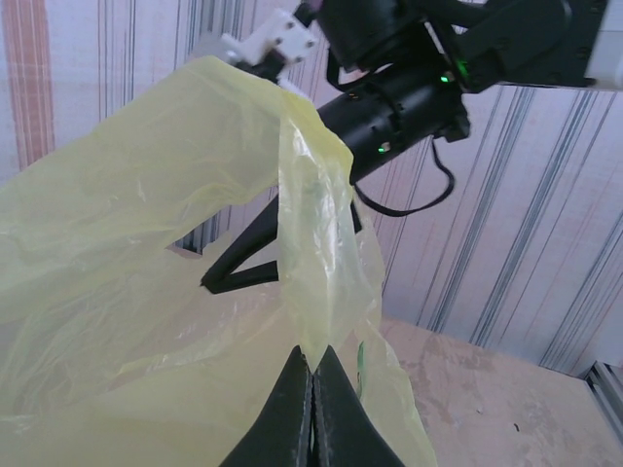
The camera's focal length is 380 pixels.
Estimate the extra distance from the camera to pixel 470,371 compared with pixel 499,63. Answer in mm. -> 313
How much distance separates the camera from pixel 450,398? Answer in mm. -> 468
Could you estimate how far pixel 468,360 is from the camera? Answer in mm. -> 546
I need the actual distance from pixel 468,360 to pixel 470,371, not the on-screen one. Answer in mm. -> 24
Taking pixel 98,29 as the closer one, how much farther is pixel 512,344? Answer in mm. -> 208
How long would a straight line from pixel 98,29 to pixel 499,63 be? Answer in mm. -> 434
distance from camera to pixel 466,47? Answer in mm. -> 209
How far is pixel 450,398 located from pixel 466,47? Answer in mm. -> 414
